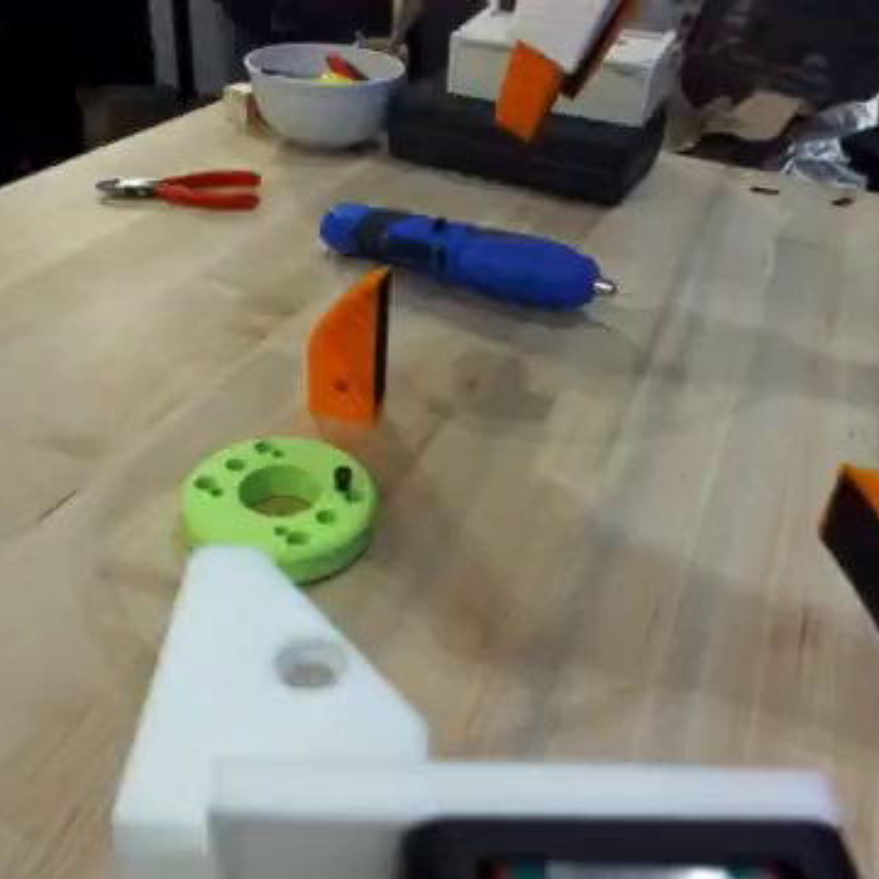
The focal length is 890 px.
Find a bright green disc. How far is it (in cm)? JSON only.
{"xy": [277, 491], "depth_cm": 43.1}
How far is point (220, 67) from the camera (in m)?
2.881
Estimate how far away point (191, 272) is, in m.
0.632
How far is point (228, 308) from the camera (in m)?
0.591
